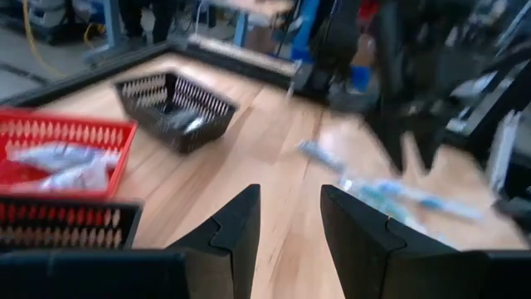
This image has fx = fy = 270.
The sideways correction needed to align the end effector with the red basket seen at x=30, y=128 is 27.1cm left.
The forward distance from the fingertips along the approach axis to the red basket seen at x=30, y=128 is 18.5cm.
